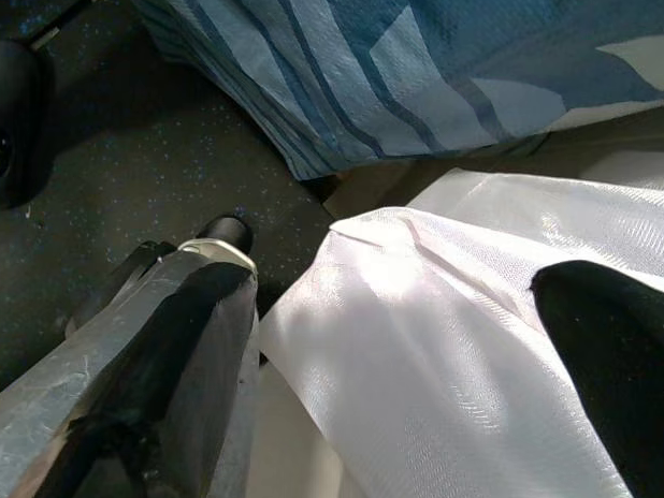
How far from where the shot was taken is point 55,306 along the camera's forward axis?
586 millimetres

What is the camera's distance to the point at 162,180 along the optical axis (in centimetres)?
58.8

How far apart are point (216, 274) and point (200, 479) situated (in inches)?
1.47

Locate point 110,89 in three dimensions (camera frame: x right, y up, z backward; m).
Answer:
(-0.283, 0.203, -0.553)

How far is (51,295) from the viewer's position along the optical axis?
58.4 centimetres

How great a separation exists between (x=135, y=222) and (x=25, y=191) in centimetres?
13.5

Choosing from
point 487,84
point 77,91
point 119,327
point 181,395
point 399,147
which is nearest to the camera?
point 181,395

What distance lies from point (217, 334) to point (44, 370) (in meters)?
0.07

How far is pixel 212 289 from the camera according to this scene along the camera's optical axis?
0.08 meters

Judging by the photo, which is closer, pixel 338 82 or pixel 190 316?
pixel 190 316

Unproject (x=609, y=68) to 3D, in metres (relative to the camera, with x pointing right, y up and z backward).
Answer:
(0.113, 0.074, -0.174)

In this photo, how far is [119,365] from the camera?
0.06 metres

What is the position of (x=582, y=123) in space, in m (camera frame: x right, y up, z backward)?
(0.127, 0.063, -0.217)

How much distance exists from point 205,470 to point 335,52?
21.4 centimetres

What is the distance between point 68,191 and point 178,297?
586 millimetres

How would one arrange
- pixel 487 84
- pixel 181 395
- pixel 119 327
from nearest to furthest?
1. pixel 181 395
2. pixel 119 327
3. pixel 487 84

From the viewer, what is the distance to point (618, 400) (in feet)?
0.25

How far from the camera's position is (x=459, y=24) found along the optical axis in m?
0.18

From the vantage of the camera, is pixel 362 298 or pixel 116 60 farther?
pixel 116 60

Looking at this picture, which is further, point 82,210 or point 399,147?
point 82,210

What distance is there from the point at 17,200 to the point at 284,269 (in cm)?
35.3

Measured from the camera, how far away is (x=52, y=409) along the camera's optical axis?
4.13 inches

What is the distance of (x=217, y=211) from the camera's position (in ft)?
2.00
